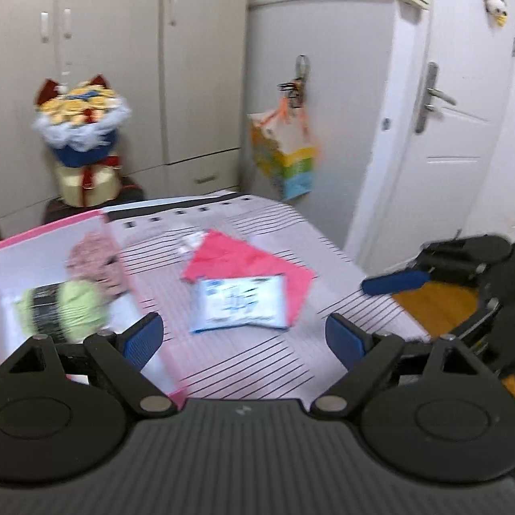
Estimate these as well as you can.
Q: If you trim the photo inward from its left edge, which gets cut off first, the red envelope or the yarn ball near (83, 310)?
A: the yarn ball
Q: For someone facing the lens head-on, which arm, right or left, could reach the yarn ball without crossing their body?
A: right
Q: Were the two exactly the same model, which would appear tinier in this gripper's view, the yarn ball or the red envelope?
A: the red envelope
